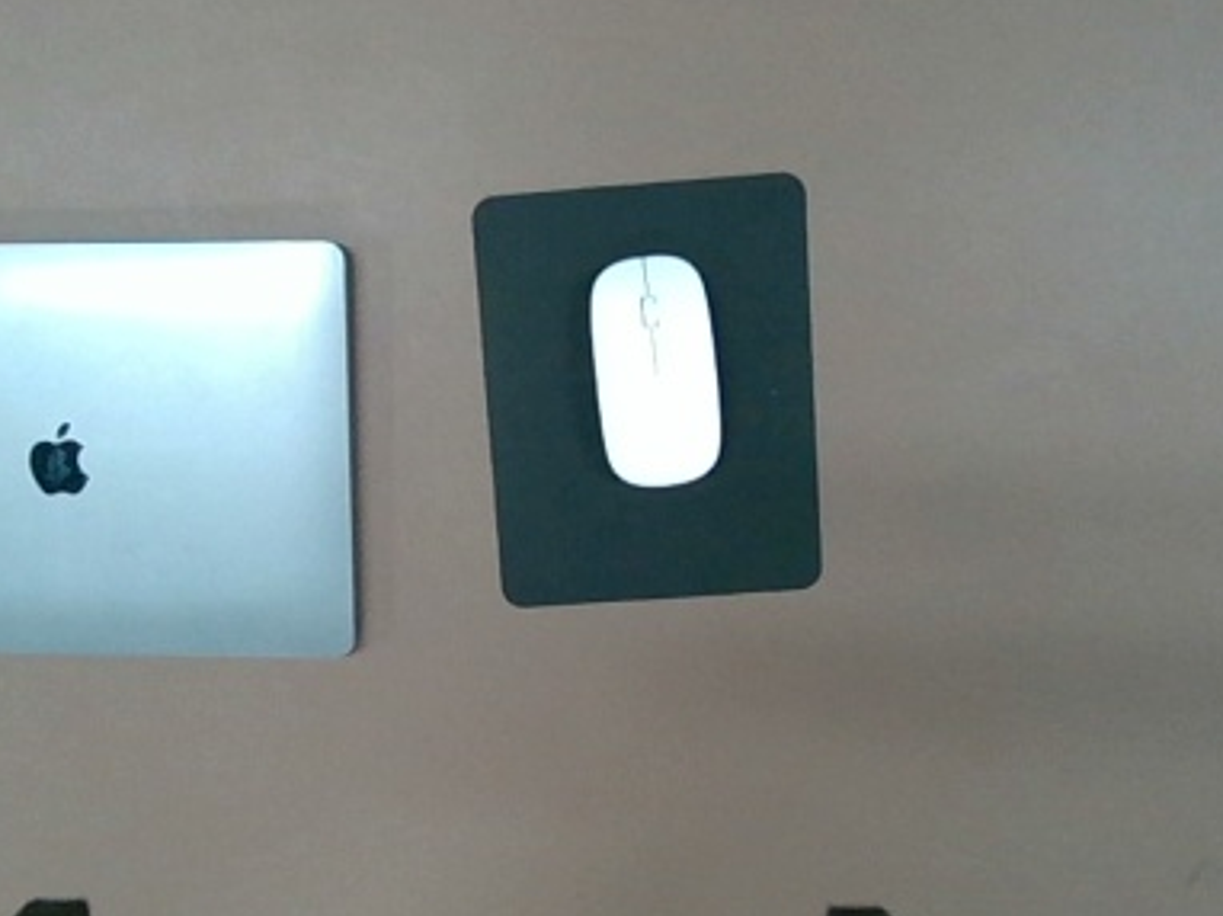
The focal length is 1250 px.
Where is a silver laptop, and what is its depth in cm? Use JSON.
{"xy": [46, 446], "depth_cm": 63.4}
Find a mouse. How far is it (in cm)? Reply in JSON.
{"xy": [648, 302], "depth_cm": 59.9}
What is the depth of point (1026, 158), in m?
0.604
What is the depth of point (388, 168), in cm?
61.5
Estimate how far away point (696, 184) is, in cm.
61.1
